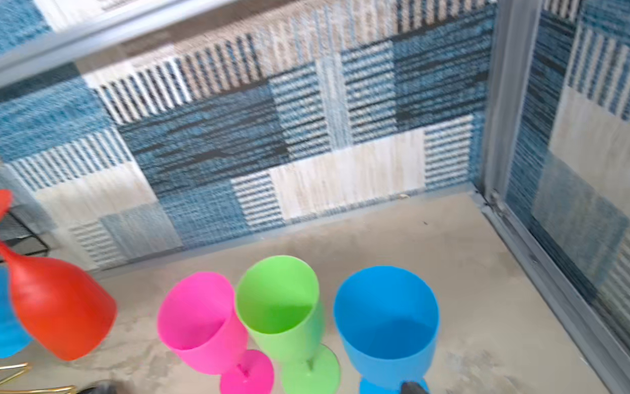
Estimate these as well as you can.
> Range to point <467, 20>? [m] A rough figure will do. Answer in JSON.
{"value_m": 0.49}
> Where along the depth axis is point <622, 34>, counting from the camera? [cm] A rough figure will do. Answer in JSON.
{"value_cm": 37}
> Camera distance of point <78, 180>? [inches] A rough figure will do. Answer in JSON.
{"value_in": 21}
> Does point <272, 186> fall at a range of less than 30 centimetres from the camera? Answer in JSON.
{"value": false}
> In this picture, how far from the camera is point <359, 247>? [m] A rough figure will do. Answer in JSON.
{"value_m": 0.56}
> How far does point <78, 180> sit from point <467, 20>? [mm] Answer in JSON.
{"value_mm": 635}
